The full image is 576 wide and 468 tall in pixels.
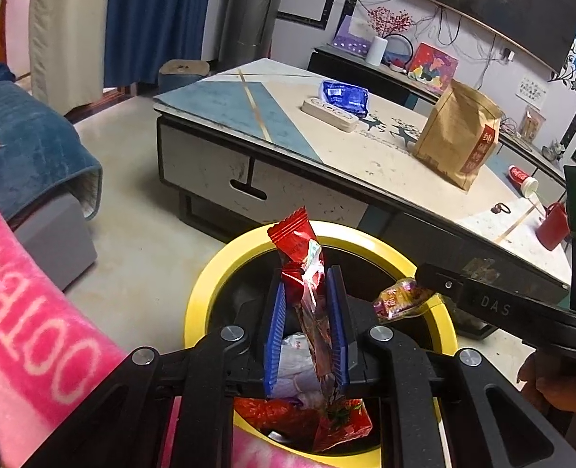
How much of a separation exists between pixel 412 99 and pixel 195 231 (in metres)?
1.42

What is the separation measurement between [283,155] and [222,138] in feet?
0.52

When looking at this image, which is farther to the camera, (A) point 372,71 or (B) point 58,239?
(A) point 372,71

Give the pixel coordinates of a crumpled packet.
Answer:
(399, 299)

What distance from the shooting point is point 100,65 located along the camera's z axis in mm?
1118

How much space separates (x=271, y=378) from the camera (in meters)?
0.07

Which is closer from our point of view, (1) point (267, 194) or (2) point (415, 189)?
(2) point (415, 189)

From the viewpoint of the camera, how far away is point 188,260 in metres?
0.87

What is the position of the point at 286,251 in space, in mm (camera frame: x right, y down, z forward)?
(-1, 7, 125)

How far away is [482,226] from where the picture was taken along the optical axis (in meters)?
0.58

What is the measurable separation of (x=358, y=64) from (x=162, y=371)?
1821 millimetres

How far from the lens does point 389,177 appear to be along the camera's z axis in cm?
62.0

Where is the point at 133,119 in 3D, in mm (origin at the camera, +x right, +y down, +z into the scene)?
(-877, -617, 1367)

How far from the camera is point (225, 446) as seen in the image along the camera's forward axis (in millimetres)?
47

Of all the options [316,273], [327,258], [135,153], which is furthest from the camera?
[135,153]

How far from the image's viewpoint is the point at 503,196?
0.73 m

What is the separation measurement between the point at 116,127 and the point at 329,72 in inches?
51.01

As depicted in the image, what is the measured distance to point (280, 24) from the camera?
1.82 meters

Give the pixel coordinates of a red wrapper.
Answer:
(300, 250)
